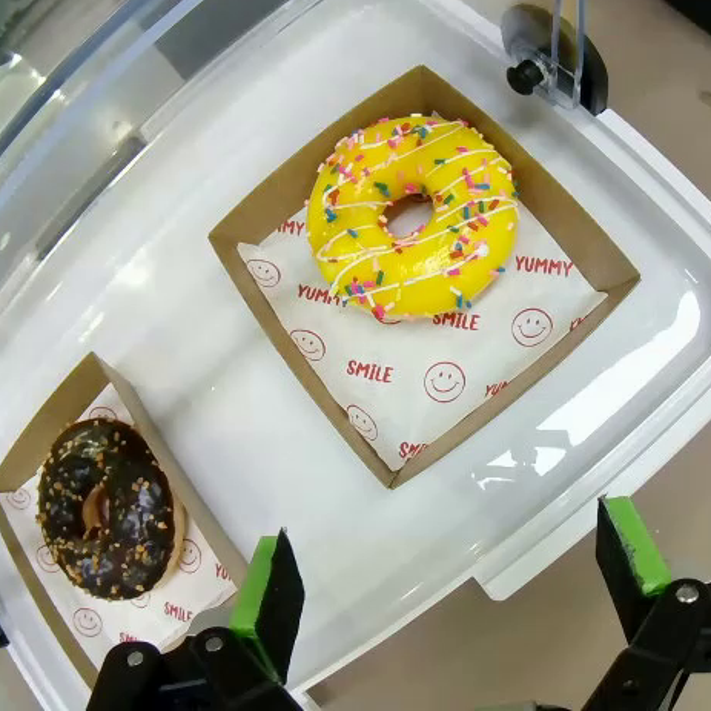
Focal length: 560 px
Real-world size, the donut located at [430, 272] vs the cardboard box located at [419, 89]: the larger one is the cardboard box.
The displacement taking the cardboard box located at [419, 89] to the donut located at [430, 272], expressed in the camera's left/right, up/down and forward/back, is 0.2 inches to the right, 3.7 inches down and 1.1 inches back.
